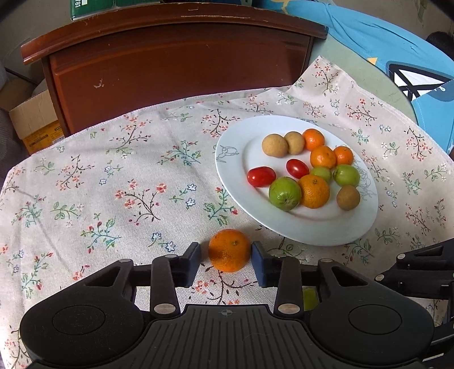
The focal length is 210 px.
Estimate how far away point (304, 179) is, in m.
0.193
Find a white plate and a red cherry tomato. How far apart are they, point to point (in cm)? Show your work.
White plate: pixel (327, 226), depth ≈ 17.8 cm
Red cherry tomato: pixel (260, 176), depth ≈ 19.8 cm
Offset across the image ≈ 7.5 cm
Depth offset = 19.8 - 17.8 = 2.0 cm
Straight-line distance = √(offset across the image² + depth offset²) = √(7.5² + 2.0²) = 7.8 cm
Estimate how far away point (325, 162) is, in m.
0.225
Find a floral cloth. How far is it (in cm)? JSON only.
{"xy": [133, 186], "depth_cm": 20.5}
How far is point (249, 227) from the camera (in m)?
0.187
